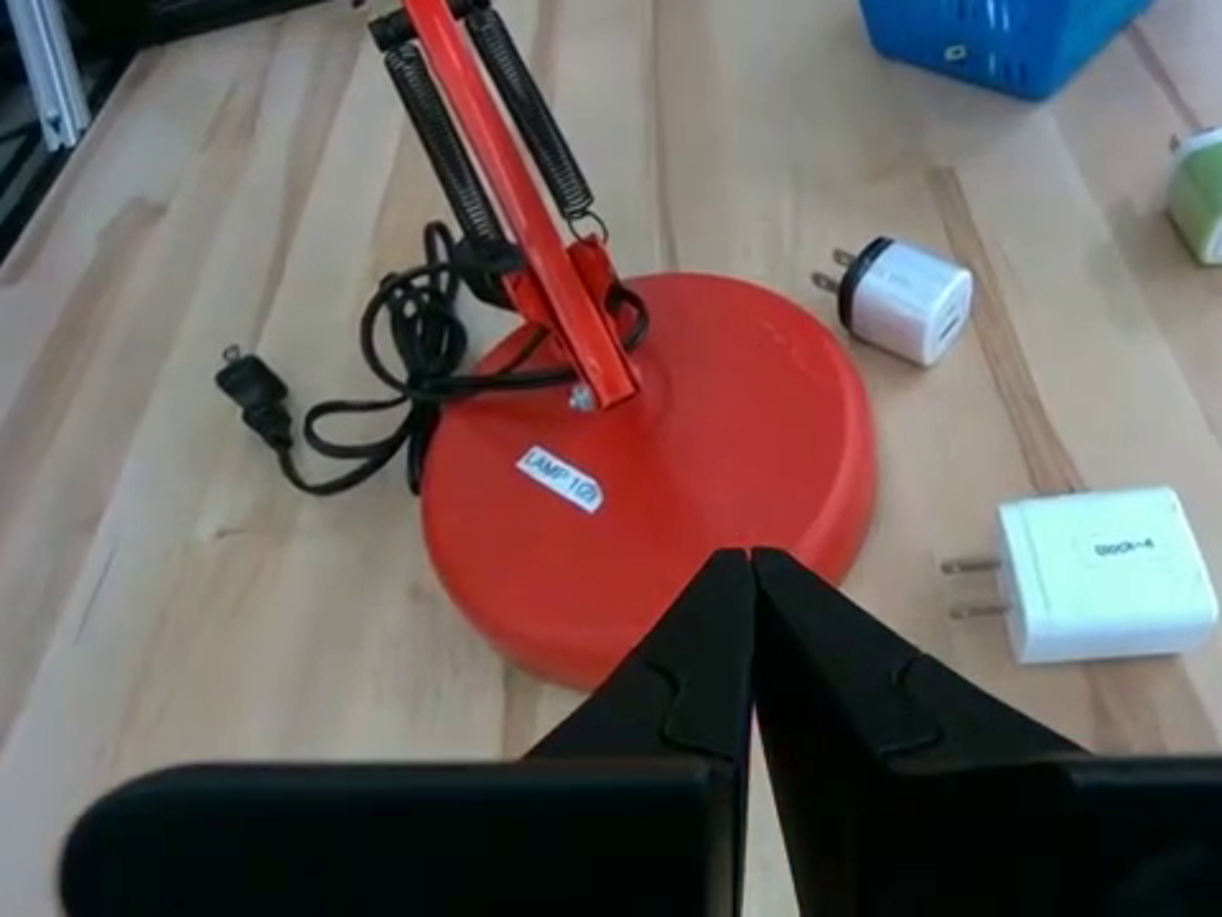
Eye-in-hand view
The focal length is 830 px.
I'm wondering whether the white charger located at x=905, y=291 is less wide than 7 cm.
yes
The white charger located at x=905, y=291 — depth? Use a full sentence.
The photo places the white charger located at x=905, y=291 at a depth of 27 cm.
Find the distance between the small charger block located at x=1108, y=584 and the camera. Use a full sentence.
Along the camera's viewing axis, the small charger block located at x=1108, y=584 is 20 cm out.
